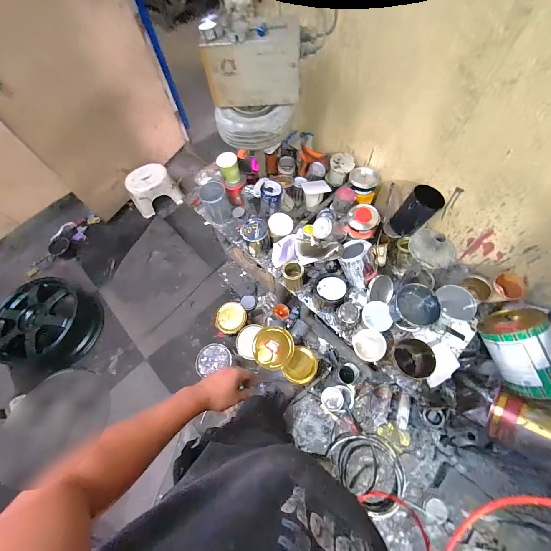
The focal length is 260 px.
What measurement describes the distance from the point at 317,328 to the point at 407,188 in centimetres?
80.2

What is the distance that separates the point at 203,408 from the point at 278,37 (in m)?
0.857

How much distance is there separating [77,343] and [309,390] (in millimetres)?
1324

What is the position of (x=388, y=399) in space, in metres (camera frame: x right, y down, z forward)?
(0.535, 0.589, 1.245)

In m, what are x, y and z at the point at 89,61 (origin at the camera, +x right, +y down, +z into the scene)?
(-1.100, -1.262, 1.553)

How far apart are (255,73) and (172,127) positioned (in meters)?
1.801

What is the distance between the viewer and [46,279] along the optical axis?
1533 millimetres

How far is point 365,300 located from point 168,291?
4.183 ft

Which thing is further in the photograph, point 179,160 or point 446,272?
point 179,160

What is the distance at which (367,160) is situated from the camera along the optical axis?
98.6cm

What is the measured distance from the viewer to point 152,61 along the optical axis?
181.4 cm

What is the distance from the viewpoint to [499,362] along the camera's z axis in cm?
80.4

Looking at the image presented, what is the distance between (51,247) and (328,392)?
2168 mm

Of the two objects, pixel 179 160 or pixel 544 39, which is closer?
pixel 544 39

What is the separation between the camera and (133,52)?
5.587 ft

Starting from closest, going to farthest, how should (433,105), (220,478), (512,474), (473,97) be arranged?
(220,478)
(473,97)
(433,105)
(512,474)

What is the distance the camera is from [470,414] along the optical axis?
970 millimetres

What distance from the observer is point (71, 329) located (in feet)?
4.713

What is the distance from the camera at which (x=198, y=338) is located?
4.977ft

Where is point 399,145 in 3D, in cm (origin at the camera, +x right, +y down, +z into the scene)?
(40.7, -42.7, 86.1)

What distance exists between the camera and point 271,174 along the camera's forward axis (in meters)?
1.168

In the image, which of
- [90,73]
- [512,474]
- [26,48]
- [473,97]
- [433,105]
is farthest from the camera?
[90,73]

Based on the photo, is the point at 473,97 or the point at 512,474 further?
the point at 512,474
